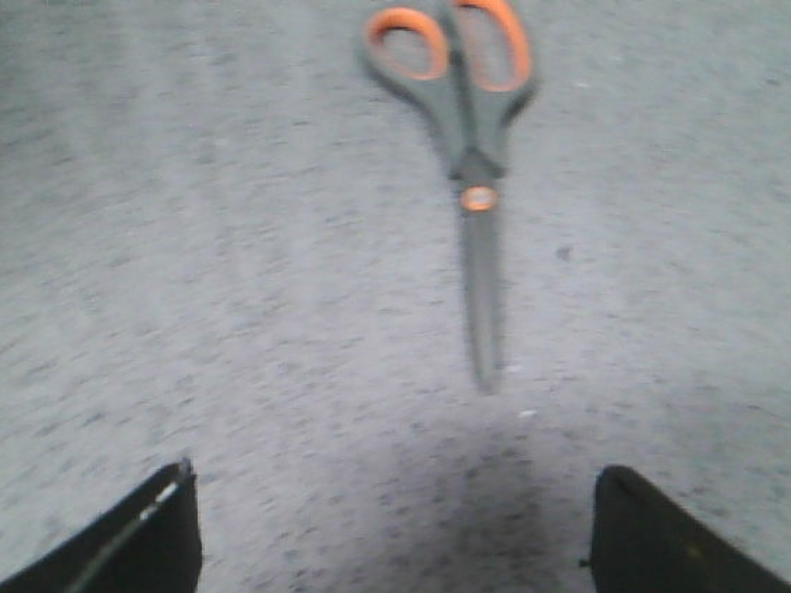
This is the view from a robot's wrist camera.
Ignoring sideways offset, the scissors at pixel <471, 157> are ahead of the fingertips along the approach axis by 20.0 centimetres.
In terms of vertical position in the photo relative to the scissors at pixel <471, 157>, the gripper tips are further down.
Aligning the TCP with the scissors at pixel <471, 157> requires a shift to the right.
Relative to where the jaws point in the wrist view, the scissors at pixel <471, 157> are 3.4 centimetres up.
